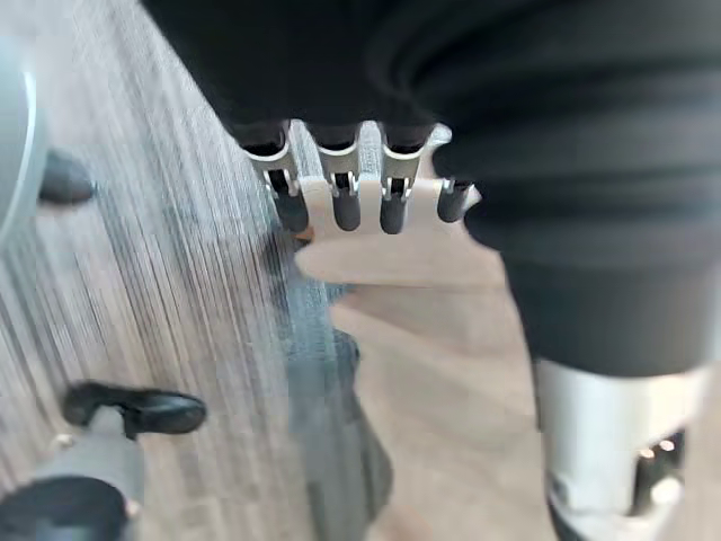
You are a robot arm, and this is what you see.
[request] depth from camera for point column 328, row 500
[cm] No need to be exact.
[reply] 75 cm
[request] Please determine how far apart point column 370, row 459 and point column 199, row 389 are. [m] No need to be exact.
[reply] 0.42 m
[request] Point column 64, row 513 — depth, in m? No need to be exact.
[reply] 0.27 m
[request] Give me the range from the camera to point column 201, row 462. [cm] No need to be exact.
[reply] 61 cm
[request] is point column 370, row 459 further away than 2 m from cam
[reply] no
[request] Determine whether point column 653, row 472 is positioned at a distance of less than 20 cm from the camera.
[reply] yes
